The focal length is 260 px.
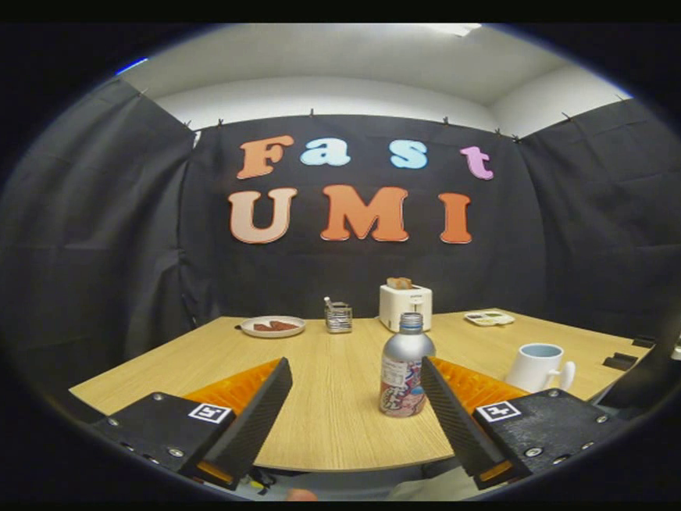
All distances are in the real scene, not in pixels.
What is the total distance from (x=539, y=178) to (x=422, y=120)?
629mm

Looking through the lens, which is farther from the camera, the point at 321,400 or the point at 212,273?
the point at 212,273

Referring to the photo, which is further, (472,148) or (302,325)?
(472,148)

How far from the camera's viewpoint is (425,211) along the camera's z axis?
37.23 inches

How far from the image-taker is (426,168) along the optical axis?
96.0 centimetres

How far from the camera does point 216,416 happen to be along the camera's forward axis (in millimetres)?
64

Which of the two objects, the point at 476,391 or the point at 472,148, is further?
the point at 472,148

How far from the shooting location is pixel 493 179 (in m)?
0.94

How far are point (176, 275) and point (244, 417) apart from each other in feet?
3.46

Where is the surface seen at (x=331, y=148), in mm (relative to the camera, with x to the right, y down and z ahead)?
(-40, -512, 982)

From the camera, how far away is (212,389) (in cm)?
9.2

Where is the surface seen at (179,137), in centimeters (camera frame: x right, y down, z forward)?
(-77.3, -66.8, 91.4)

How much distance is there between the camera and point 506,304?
0.89m

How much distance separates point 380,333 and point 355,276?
31.4 centimetres

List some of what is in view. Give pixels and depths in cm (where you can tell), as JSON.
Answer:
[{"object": "white cup", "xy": [536, 366], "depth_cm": 22.7}, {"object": "table", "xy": [327, 419], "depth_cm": 24.5}, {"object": "plate", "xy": [272, 326]}, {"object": "bottle", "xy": [405, 366], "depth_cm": 22.6}, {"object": "small rack", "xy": [337, 317], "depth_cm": 69.3}, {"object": "toaster", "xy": [405, 305], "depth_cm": 64.6}]

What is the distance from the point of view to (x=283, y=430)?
8.51 inches

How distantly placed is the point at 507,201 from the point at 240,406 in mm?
1200

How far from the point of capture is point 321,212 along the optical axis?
96.0 centimetres
